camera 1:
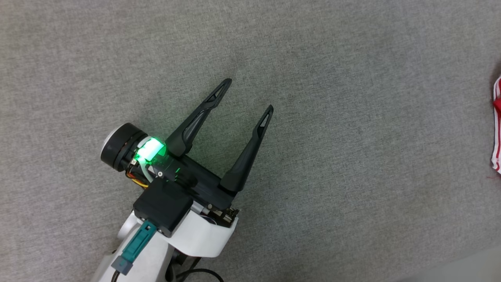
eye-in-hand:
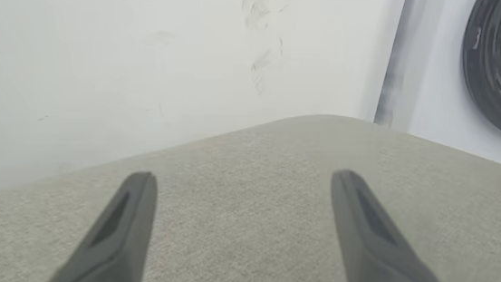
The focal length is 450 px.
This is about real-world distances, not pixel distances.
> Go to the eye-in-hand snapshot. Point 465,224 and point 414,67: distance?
0.823 m
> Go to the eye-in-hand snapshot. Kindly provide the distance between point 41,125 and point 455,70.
0.910 m
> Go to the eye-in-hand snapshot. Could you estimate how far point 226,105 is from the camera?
0.707 m
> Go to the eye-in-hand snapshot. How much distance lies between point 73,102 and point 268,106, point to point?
0.364 m
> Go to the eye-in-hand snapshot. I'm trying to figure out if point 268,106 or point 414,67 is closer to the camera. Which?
point 268,106
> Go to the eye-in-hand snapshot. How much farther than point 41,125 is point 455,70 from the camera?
0.545 m
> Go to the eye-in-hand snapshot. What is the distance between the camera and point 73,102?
0.517 m
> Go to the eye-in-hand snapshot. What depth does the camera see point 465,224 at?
0.318 m
